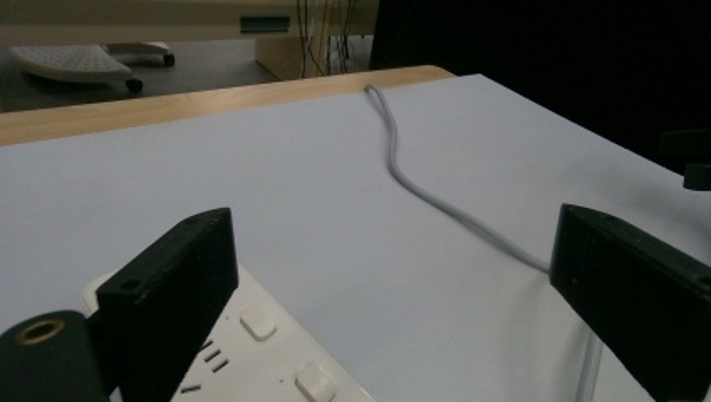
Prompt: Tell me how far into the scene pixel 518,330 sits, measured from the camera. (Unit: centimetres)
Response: ~24.3 centimetres

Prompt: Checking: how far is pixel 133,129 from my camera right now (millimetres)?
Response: ~337 millimetres

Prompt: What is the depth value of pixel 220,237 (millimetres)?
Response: ~88 millimetres

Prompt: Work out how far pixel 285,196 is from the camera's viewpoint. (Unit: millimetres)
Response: ~305 millimetres

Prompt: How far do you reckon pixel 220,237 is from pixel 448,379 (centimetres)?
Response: ~17.5 centimetres

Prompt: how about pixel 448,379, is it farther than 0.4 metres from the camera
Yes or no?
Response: no

